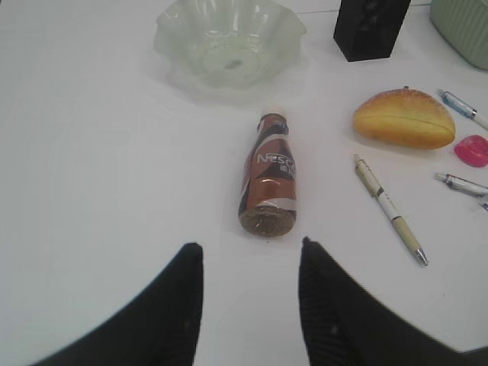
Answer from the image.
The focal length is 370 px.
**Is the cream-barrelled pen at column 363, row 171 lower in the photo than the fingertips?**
No.

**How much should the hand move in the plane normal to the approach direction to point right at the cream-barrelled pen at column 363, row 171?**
0.136 m to the right, 0.087 m down.

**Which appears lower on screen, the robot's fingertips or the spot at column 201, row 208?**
The robot's fingertips.

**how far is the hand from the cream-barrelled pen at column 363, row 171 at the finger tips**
0.353 m.

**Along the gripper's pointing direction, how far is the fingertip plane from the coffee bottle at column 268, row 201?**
0.219 m.

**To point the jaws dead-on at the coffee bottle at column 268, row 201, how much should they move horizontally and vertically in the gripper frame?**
0.019 m to the right, 0.082 m down.

